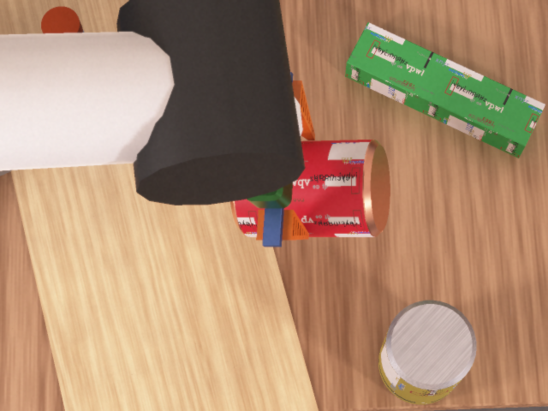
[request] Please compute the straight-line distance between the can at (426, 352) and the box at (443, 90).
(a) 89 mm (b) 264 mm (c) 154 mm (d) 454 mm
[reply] (b)
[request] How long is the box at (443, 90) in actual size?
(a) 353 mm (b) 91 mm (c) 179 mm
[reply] (c)
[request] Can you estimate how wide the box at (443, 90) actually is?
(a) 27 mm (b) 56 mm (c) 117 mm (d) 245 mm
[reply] (b)
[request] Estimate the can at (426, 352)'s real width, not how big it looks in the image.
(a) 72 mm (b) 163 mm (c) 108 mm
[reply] (a)
